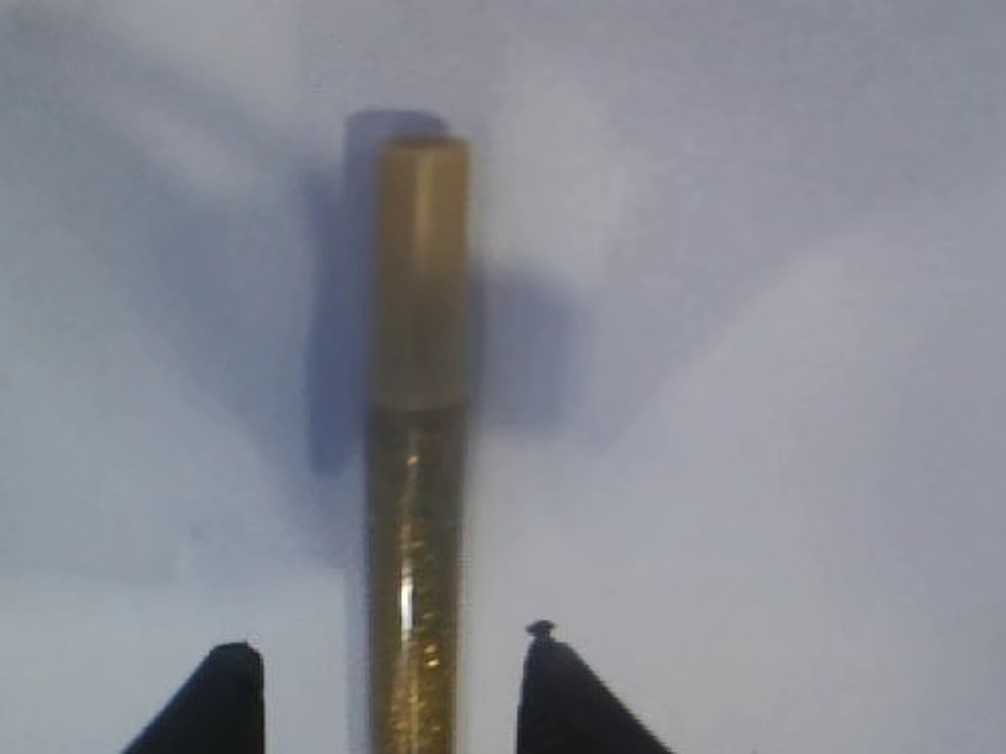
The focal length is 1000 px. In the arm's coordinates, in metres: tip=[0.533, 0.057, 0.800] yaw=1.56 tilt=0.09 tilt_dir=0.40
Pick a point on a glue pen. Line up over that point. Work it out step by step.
Glue pen: pixel (416, 568)
Spot straight below the gripper: (387, 602)
Offset right in the picture ~ 0.004 m
Offset up in the picture ~ 0.005 m
Picture right, in the arm's axes = (cos(yaw), sin(yaw)) = (cos(1.56), sin(1.56)) = (0.011, 1.000)
Picture up, in the arm's axes = (-sin(yaw), cos(yaw)) = (-1.000, 0.011)
Move = offset right * picture right + offset up * picture up = 0.004 * (0.011, 1.000) + 0.005 * (-1.000, 0.011) = (-0.005, 0.004) m
Target = tip + move = (0.533, 0.057) + (-0.005, 0.004) = (0.528, 0.061) m
Distance to move = sqrt((-0.005)**2 + 0.004**2) = 0.006 m
Already lined up (within 0.02 m)? 0.006 < 0.02, so yes
